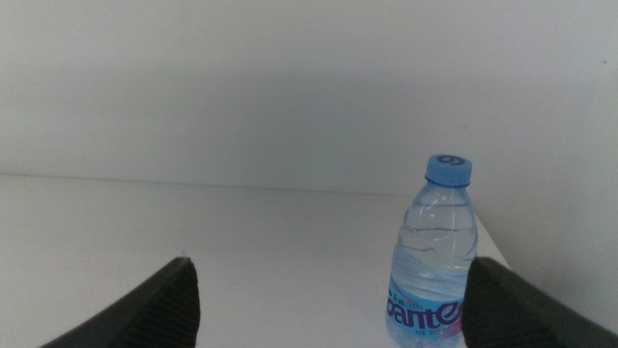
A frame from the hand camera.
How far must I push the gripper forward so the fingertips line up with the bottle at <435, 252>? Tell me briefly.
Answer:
Around 7 inches forward.
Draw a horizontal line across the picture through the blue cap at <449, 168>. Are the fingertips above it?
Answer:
No.
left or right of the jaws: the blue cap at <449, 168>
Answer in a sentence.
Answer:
The answer is right.
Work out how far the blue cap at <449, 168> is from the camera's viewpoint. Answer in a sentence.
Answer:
That's 12 inches.
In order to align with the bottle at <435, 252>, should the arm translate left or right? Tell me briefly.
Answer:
My answer: right.
